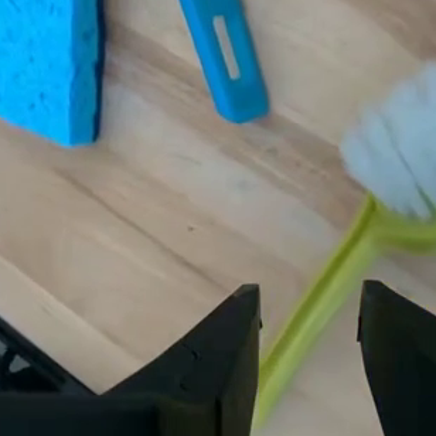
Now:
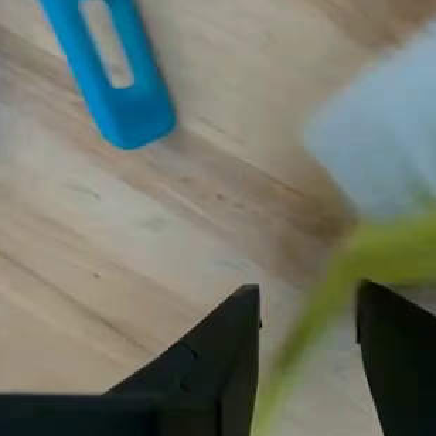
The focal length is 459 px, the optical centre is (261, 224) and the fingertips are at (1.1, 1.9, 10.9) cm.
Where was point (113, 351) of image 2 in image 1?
[197, 292]
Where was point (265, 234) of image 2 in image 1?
[330, 194]
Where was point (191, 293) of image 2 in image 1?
[267, 242]
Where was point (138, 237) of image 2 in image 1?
[228, 196]
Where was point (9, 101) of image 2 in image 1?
[136, 89]
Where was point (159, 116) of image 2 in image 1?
[257, 102]
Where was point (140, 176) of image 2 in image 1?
[235, 148]
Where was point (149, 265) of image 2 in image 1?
[234, 219]
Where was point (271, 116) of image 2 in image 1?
[339, 102]
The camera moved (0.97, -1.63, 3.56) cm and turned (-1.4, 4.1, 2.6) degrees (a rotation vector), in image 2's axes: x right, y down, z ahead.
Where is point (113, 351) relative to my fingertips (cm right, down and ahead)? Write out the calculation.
In image 1: (197, 292)
Lens distortion: small
With the camera's turn undone = (197, 292) rotated by (1.4, -4.1, -2.6) degrees = (166, 285)
Disparity in y = 285 - 351 = -66 px
Pixels from centre = 285 - 224 = 61 px
Depth = (focal length * move down - pixels from centre * move ahead) / disparity = (459 * (-1.63) - 61 * 3.56) / (-66) = (-748.17 - 217.16) / (-66) = -965.33 / (-66) = 14.6 cm
Right of the camera = (x - centre x) * depth / focal length = (113 - 261) * 14.6 / 459 = -4.7 cm
Down from the camera = (y - centre y) * depth / focal length = (351 - 224) * 14.6 / 459 = 4.0 cm
From the fingertips = (right, down, depth) - fingertips = (-4.7, 4.0, 14.6) - (1.1, 1.9, 10.9) = (-5.8, 2.1, 3.7) cm
Between the fingers? no
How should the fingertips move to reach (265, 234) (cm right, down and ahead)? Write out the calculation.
In image 1: (330, 194)
Lens distortion: small
With the camera's turn undone = (330, 194) rotated by (1.4, -4.1, -2.6) degrees = (295, 181)
Disparity in y = 181 - 234 = -53 px
Pixels from centre = 181 - 224 = -43 px
Depth = (focal length * move down - pixels from centre * move ahead) / disparity = (459 * (-1.63) - (-43) * 3.56) / (-53) = (-748.17 - (-153.08)) / (-53) = -595.09 / (-53) = 11.2 cm
Right of the camera = (x - centre x) * depth / focal length = (265 - 261) * 11.2 / 459 = 0.1 cm
Down from the camera = (y - centre y) * depth / focal length = (234 - 224) * 11.2 / 459 = 0.2 cm
From the fingertips = (right, down, depth) - fingertips = (0.1, 0.2, 11.2) - (1.1, 1.9, 10.9) = (-1.0, -1.7, 0.3) cm
Between the fingers? maybe
